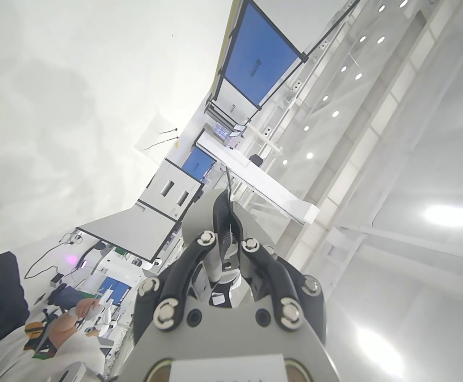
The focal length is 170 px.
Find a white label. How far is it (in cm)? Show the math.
Position in the image: (259, 368)
Edges: (171, 368), (284, 368)
Apparent span = 284 - 171 = 113 px
True span ≈ 3.3 cm
Depth = focal length * true span / apparent span = 170 * 3.3 / 113 = 5.0 cm
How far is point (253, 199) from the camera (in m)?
4.970
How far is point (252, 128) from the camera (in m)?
4.302
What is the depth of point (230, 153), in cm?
356.5
